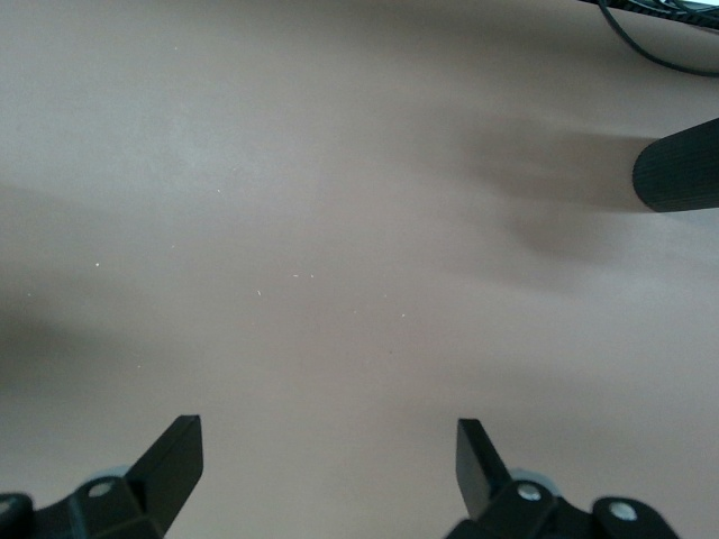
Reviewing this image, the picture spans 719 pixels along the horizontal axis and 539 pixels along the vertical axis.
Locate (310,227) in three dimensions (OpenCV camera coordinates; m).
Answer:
(-0.067, -0.057, 0.569)

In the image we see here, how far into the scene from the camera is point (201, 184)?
1.857 ft

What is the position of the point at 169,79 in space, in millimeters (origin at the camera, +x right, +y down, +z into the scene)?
(-249, -248, 556)

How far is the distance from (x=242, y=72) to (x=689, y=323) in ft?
2.210

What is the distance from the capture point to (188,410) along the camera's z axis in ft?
1.937

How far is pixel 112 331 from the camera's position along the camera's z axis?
1.911ft

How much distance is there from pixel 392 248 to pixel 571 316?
10.00 inches

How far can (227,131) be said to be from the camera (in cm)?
56.0

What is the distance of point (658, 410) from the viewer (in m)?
0.583

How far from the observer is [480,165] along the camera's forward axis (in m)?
0.560

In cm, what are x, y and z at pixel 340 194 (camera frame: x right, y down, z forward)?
(-2.8, -9.9, 56.5)

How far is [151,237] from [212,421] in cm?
26.2

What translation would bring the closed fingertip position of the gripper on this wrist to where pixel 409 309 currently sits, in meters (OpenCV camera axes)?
(0.073, -0.009, 0.412)

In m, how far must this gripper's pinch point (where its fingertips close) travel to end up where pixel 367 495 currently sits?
0.501

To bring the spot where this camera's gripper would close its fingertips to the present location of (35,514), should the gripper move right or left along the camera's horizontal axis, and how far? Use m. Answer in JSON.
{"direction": "left", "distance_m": 0.066}

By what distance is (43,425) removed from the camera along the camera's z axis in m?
0.594

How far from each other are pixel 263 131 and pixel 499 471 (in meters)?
0.528

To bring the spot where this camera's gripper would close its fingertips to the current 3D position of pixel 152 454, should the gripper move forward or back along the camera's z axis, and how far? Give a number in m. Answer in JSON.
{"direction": "back", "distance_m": 0.042}

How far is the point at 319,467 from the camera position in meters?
0.595

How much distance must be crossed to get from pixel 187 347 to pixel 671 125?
0.698 m

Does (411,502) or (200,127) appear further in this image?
(411,502)

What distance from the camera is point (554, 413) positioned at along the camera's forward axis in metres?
0.585

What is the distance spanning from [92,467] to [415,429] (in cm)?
45.0

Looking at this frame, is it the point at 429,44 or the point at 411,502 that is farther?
the point at 411,502
